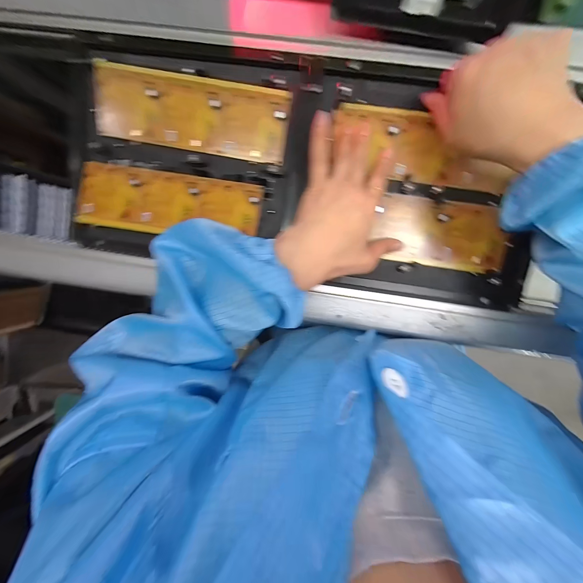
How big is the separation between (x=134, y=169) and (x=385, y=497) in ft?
1.232

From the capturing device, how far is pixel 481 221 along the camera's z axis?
0.902 feet

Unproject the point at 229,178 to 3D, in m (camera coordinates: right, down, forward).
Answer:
(-0.074, -0.135, 0.295)

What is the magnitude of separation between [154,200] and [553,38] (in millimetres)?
380

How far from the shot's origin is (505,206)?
20.8cm

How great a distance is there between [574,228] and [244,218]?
0.279m

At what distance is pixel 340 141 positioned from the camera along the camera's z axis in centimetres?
26.4

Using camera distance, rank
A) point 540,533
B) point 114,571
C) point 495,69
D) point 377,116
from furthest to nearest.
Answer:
point 377,116, point 495,69, point 114,571, point 540,533

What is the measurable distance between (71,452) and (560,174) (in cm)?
40.6

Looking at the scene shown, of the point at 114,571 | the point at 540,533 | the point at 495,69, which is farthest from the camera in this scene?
the point at 495,69

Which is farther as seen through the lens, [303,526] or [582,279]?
[582,279]

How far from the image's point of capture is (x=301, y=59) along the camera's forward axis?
25.8 centimetres

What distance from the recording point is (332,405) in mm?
170

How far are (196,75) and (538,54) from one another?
0.985 ft

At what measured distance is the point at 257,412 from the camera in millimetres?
185

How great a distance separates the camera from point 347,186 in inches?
9.33

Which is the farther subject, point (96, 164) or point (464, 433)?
point (96, 164)

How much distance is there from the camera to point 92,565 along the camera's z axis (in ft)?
0.411

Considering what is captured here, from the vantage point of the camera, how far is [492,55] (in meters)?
0.188

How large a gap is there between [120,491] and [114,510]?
0.010 m

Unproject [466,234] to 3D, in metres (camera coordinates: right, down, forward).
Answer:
(0.199, -0.065, 0.281)

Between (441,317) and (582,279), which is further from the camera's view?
(441,317)

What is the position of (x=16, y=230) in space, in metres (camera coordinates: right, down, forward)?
(-0.495, -0.110, 0.445)
